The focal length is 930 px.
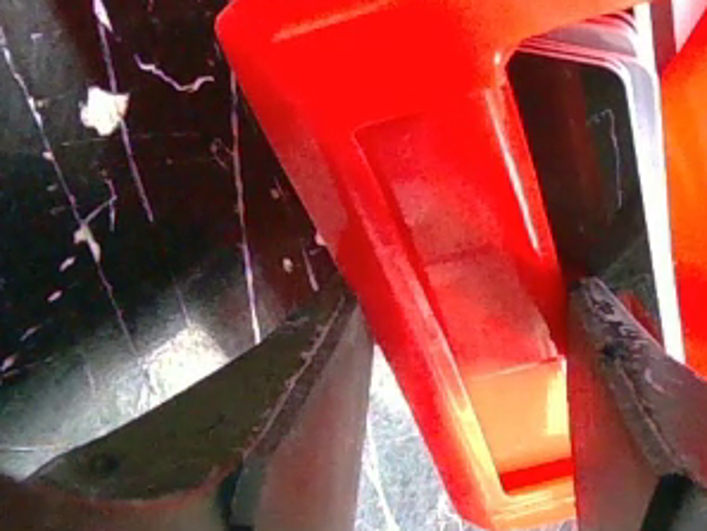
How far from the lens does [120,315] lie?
13.4cm

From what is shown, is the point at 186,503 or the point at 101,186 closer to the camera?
the point at 186,503

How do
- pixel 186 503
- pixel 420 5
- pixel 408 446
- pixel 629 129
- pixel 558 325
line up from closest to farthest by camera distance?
pixel 186 503
pixel 420 5
pixel 629 129
pixel 558 325
pixel 408 446

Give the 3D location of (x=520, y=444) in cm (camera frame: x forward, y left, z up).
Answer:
(15.9, -2.9, -3.0)

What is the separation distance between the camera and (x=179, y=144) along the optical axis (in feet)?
0.438

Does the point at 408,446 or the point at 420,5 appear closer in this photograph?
the point at 420,5

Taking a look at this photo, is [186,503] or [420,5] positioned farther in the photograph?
[420,5]

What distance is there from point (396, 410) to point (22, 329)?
0.308 ft

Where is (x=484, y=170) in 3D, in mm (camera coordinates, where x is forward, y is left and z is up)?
(112, -16, 12)

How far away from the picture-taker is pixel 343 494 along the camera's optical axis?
122 millimetres

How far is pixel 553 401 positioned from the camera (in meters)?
0.152

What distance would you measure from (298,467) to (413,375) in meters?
0.051

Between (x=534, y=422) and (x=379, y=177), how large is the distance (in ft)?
0.208

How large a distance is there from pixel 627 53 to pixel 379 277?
43 mm

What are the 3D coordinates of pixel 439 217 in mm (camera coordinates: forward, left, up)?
(118, -11, 6)

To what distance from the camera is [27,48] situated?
112mm

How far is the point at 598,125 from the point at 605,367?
3.5 centimetres

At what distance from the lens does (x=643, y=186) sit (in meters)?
0.125

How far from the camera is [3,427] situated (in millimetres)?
125

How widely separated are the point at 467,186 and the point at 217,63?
0.043m

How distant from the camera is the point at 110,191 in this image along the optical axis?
127 mm

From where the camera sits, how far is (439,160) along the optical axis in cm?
11.0

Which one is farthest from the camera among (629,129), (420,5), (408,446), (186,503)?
(408,446)
